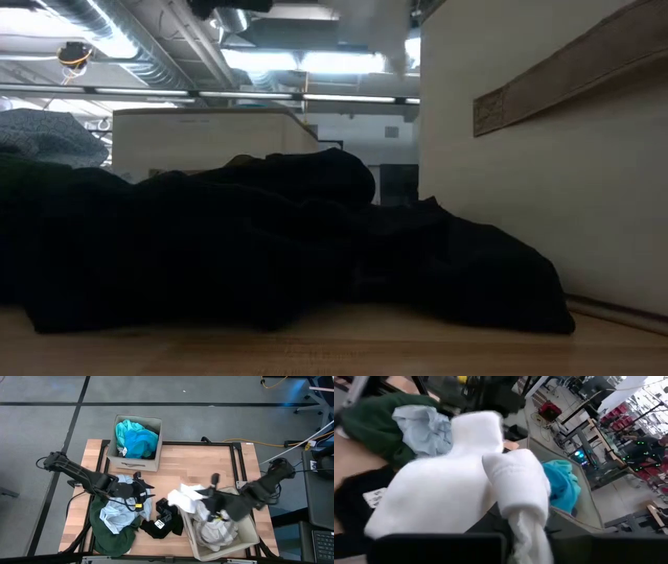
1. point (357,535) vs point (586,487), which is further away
point (586,487)
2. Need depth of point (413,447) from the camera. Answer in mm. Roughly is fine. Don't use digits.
four hundred twenty-four millimetres
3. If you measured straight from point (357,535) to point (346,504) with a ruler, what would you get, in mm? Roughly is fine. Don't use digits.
sixty-four millimetres
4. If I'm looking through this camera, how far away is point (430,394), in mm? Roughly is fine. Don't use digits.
six hundred forty-nine millimetres
